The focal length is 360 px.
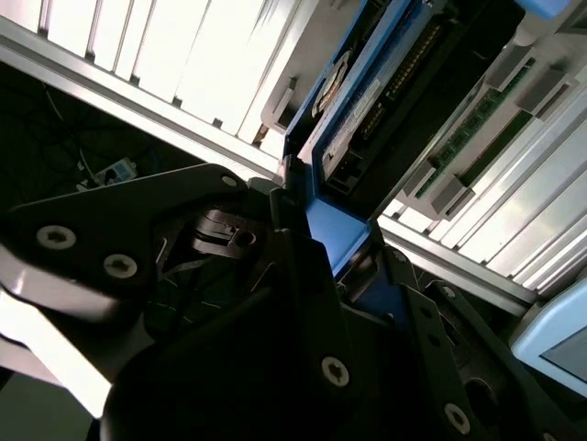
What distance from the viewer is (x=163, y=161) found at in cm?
124.7

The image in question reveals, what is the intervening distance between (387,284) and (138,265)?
7.3 cm

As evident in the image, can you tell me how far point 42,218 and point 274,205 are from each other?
0.061 m

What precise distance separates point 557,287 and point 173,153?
1127 millimetres

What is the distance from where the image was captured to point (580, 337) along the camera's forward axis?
40.0cm

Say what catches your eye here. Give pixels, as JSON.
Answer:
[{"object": "disk", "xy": [353, 119]}]

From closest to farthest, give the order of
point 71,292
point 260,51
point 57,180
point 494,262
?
point 71,292
point 260,51
point 494,262
point 57,180

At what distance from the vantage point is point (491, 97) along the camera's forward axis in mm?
289

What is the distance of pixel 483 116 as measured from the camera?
0.956ft

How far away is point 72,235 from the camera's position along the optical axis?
69 millimetres

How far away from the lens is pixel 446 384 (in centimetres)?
7.7

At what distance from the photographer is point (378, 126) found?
4.87 inches

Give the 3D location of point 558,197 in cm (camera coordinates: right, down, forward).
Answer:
(26.0, -2.1, 35.1)

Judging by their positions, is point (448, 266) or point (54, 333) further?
point (448, 266)

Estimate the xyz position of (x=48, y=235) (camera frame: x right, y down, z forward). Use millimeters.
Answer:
(-46, 3, 68)

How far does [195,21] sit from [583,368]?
0.557 m

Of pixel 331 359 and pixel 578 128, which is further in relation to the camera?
pixel 578 128

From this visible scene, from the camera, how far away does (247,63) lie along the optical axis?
0.303m
